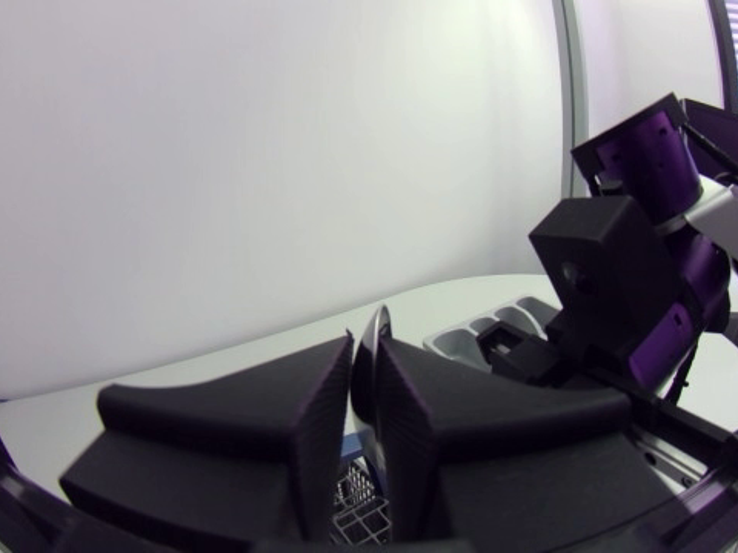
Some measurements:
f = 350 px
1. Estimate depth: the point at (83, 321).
511 millimetres from the camera.
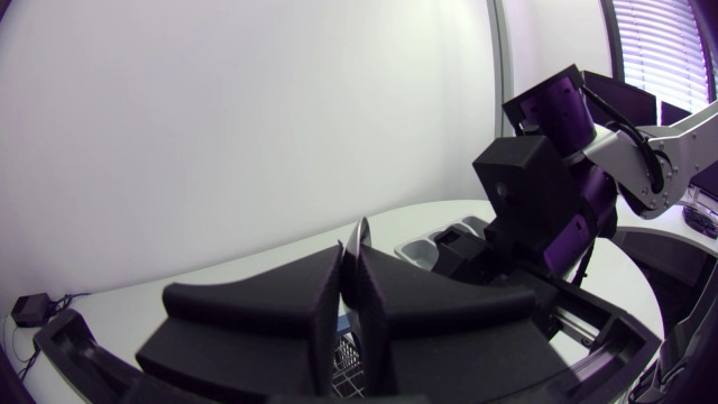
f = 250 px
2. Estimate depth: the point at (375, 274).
62 millimetres from the camera.
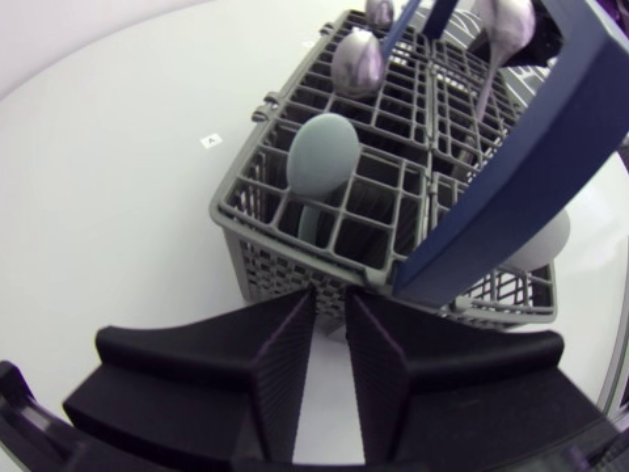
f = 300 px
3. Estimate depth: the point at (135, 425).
31 millimetres from the camera.
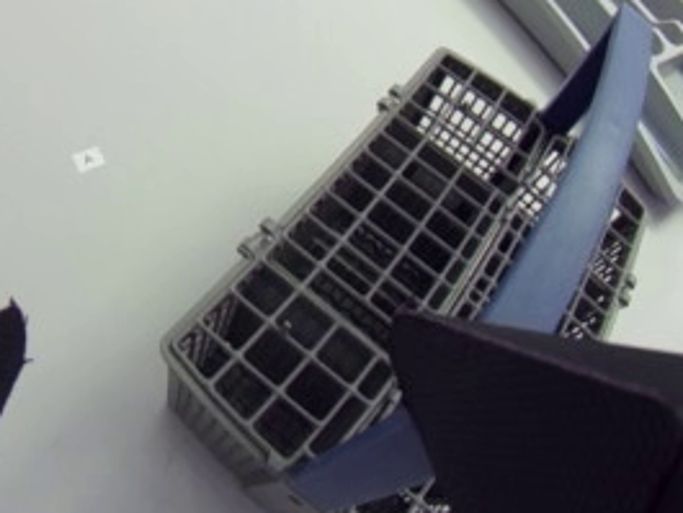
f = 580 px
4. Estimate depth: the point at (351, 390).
206 millimetres from the camera.
